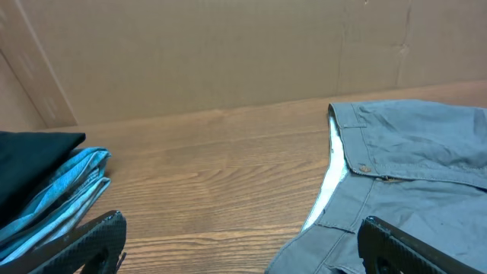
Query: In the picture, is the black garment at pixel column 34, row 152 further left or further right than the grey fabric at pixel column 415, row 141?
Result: Left
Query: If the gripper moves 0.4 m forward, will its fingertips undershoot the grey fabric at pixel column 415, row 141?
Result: No
